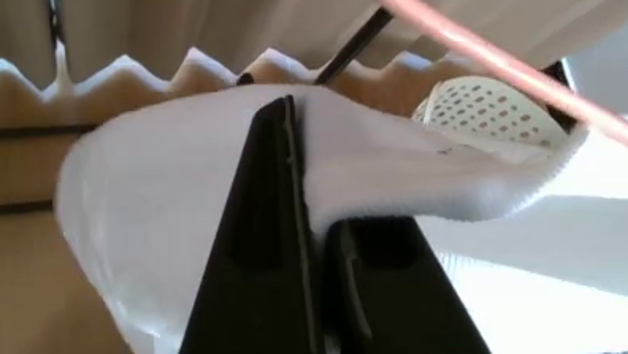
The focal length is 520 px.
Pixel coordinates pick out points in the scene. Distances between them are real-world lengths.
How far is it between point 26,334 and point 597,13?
1.440 m

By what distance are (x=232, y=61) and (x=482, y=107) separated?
581 mm

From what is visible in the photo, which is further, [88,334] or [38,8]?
[88,334]

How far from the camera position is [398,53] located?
4.236 ft

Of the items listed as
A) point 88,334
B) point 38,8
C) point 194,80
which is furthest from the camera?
point 194,80

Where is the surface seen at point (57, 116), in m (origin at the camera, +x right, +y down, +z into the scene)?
(-0.557, -0.130, 1.050)

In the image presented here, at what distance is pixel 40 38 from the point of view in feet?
2.866

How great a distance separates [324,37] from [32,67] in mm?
626

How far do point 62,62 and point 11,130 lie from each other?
184 millimetres

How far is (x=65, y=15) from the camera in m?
0.799

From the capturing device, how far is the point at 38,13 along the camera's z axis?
31.61 inches

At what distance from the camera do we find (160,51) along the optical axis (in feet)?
3.397

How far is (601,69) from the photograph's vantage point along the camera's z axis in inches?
56.25

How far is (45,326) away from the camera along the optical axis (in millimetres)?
937

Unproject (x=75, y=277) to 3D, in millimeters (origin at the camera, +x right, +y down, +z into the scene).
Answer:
(-475, 199, 985)

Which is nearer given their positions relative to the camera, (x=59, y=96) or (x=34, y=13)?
(x=34, y=13)

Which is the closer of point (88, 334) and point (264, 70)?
point (88, 334)

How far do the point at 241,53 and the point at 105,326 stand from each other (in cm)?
63.3

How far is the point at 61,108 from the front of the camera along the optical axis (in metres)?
1.058

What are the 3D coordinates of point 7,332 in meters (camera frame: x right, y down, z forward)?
(-0.568, 0.289, 0.909)

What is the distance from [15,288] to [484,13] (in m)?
1.151

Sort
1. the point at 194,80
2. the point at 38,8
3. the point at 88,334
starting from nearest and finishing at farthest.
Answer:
the point at 38,8 → the point at 88,334 → the point at 194,80

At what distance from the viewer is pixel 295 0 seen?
99.0 cm
